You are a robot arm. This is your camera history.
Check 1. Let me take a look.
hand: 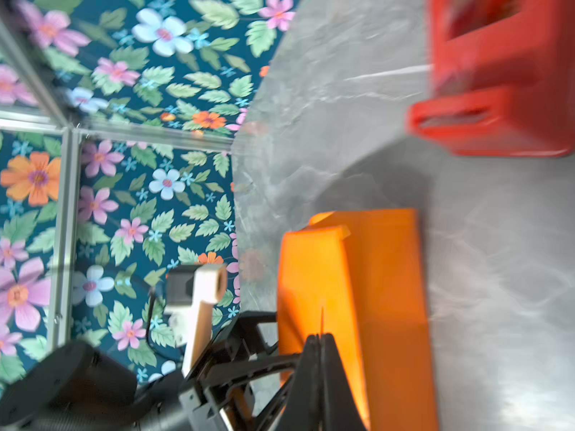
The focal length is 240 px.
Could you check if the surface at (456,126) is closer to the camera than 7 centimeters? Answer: No.
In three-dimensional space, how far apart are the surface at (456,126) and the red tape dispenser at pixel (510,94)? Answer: That's roughly 2.1 centimeters.
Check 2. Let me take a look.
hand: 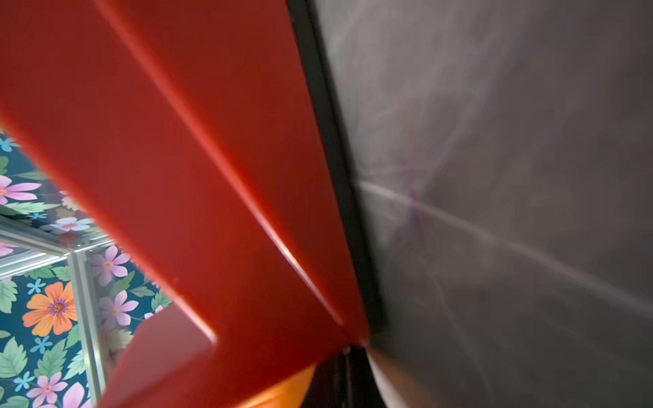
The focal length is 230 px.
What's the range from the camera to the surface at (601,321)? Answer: 2.8 centimeters from the camera.
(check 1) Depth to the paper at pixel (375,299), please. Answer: Its depth is about 14.8 centimeters.
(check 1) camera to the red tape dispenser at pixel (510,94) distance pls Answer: About 7.7 centimeters.
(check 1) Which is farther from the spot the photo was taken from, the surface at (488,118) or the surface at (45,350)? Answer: I think the surface at (45,350).
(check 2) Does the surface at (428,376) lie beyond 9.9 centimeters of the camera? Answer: No.
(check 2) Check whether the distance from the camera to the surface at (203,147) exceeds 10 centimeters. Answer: No.
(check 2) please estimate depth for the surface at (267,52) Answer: Roughly 5.1 centimeters.
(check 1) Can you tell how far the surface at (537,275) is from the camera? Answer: It's 11.5 centimeters away.
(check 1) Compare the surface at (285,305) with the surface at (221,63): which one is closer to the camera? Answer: Pretty sure it's the surface at (285,305).
